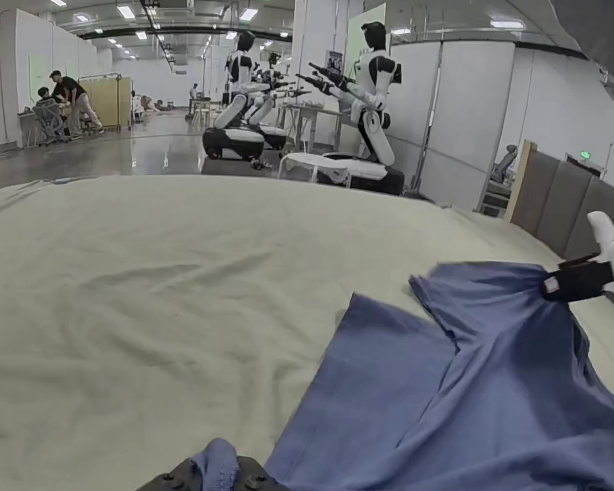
**The surface at [221, 114] is how far from the camera, in metres?**
3.65

**Report the depth value at the surface at [471, 120]. [metres]**
2.85

**Next: depth of the surface at [228, 66] minus depth of the surface at [351, 381]. [metres]**
3.14

**I want to know how far the surface at [228, 66] is from the surface at [293, 51]. [metres]**
2.67

